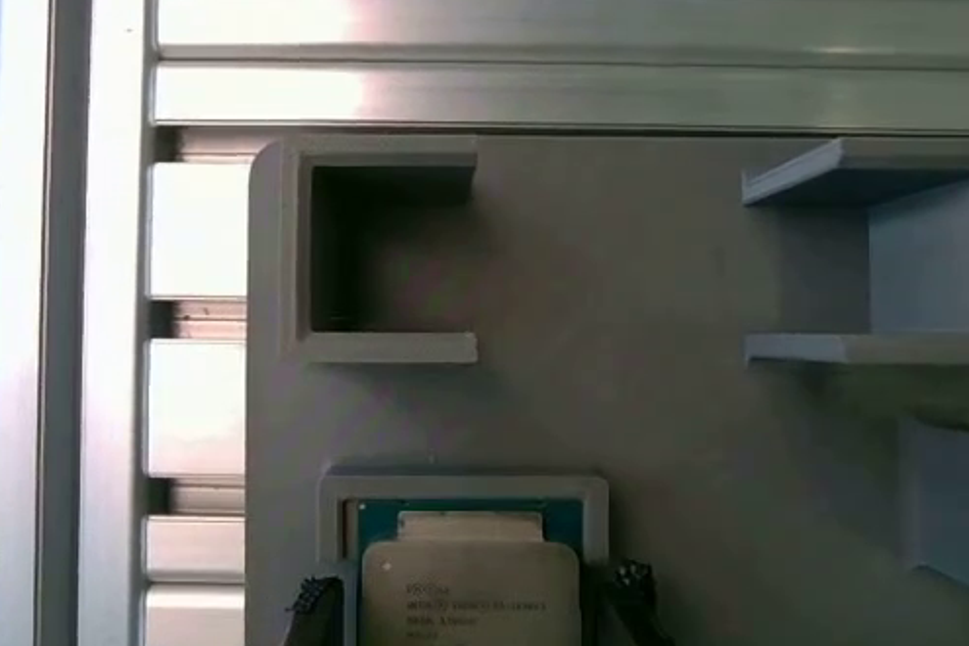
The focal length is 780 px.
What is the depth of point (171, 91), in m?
0.178
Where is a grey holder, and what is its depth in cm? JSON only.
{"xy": [905, 231], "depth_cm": 15.4}
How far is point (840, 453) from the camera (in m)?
0.166
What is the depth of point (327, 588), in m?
0.145
